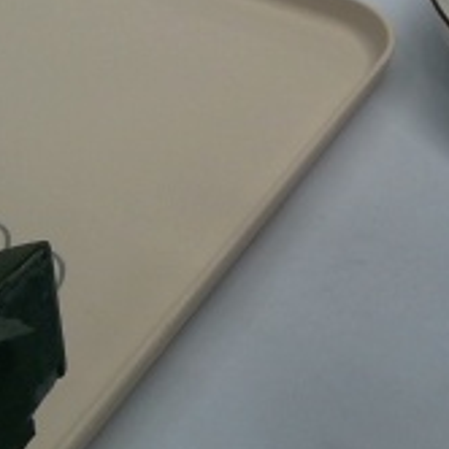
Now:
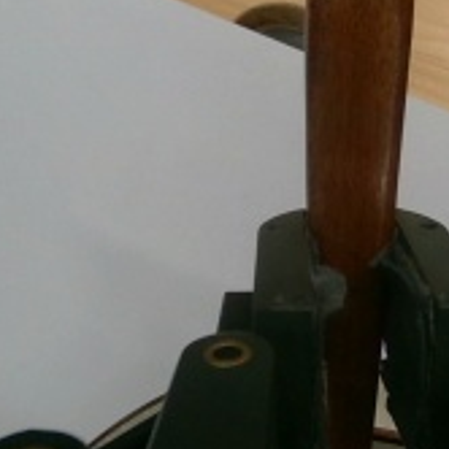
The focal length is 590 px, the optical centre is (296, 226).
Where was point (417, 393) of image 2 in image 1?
on the gripper
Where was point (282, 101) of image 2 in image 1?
out of view
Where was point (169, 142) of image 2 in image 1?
out of view
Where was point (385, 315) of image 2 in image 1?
on the gripper
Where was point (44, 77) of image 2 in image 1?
out of view
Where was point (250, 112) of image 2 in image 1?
out of view
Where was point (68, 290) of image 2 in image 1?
out of view
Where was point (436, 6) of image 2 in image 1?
out of view
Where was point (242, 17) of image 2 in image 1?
out of view
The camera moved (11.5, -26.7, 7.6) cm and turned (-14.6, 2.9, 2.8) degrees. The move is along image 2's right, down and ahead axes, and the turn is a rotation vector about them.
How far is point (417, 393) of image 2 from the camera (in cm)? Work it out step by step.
Match in image 1: it moves with the camera, so can't triangulate
Depth by eye: about 8.0 cm
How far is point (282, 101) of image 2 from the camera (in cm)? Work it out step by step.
Match in image 1: out of view, so can't triangulate
Depth by eye: about 23.5 cm
